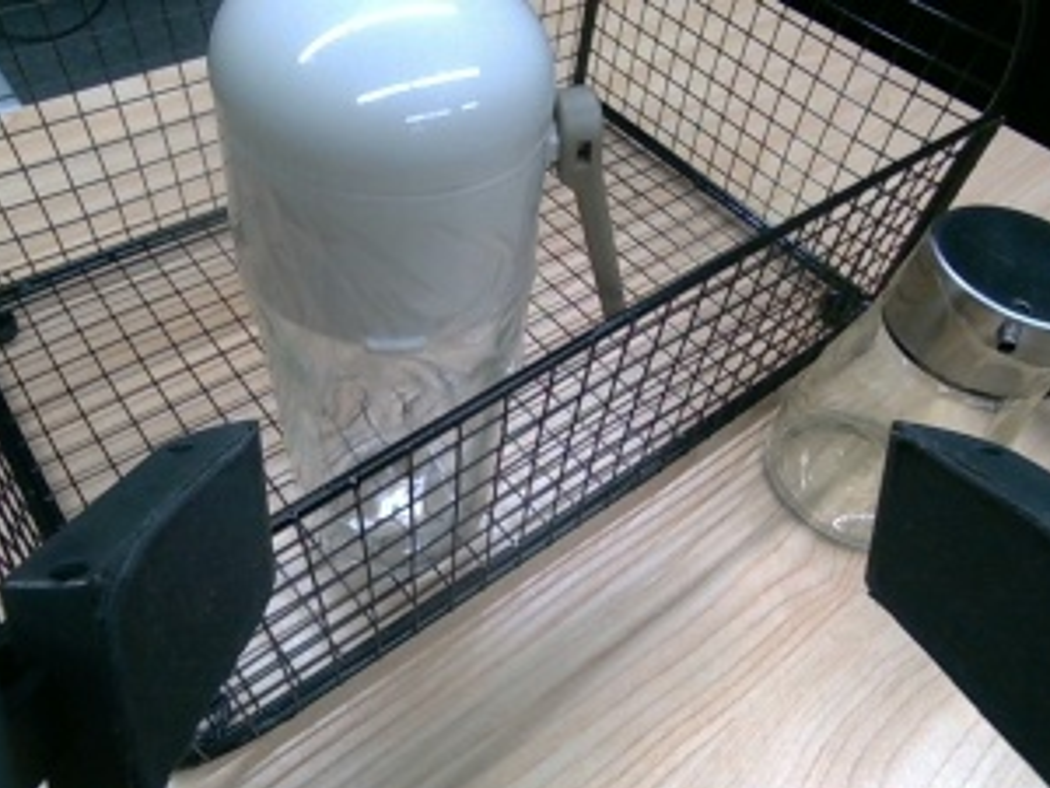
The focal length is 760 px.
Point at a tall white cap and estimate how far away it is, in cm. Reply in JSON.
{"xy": [379, 113], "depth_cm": 11.1}
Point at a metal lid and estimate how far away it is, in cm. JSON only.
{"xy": [960, 351], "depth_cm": 19.8}
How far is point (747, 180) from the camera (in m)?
0.390
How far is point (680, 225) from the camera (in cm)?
35.8
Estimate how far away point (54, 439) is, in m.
0.262
